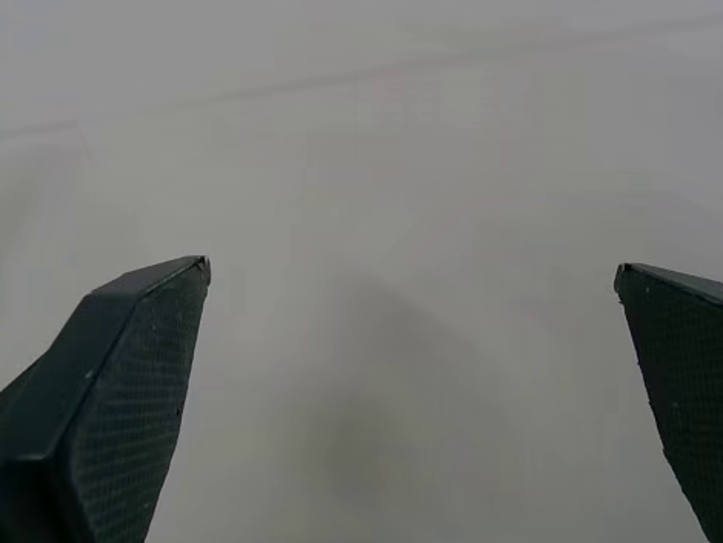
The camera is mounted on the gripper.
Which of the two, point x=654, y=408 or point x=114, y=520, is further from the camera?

Point x=654, y=408.

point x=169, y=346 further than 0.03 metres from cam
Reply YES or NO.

YES.

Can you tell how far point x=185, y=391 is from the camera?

0.092 metres.

